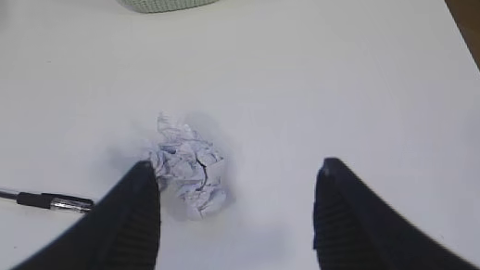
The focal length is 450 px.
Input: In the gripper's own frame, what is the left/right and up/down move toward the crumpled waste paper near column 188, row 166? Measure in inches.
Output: left 1.3, down 5.6
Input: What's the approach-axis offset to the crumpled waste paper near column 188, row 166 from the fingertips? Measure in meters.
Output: 0.203
